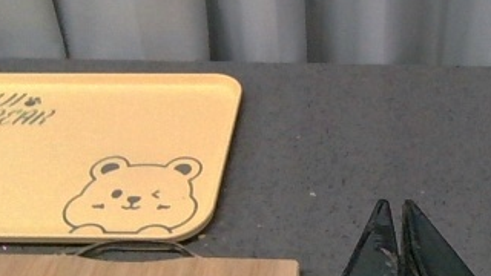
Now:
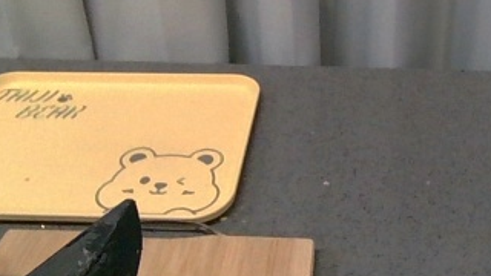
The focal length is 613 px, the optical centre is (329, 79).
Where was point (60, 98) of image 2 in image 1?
[27, 102]
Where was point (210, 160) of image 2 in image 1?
[188, 169]
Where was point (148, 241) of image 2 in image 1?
[117, 265]
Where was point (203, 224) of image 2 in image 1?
[178, 244]
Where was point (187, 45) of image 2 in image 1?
[165, 42]
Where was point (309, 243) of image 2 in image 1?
[293, 264]
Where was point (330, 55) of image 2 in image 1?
[318, 50]
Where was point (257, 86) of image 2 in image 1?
[238, 86]
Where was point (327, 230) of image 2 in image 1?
[314, 248]
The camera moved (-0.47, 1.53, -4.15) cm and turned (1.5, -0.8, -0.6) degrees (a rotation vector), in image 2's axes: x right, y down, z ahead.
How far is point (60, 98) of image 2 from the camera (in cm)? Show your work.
Same point in image 1: (27, 102)
Lens distortion: small
Corrected for the turn = (27, 102) rotated by (-1.5, 0.8, 0.6) degrees = (37, 115)
Shift in x = 37 − 60 = -23 px
Pixels from centre = 37 − 329 = -292 px
Depth = (focal length × move right − pixels from centre × move ahead) / shift = (613 × (-0.47) − (-292) × (-4.15)) / (-23) = (-288.11 − 1211.8) / (-23) = -1499.91 / (-23) = 65.2 cm
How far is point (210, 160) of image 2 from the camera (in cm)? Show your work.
Same point in image 1: (188, 169)
Lens distortion: small
Corrected for the turn = (188, 169) rotated by (-1.5, 0.8, 0.6) degrees = (195, 184)
Shift in y = 184 − 160 = 24 px
Pixels from centre = 184 − 79 = 105 px
Depth = (focal length × move down − pixels from centre × move ahead) / shift = (613 × 1.53 − 105 × (-4.15)) / 24 = (937.89 − (-435.75)) / 24 = 1373.64 / 24 = 57.2 cm
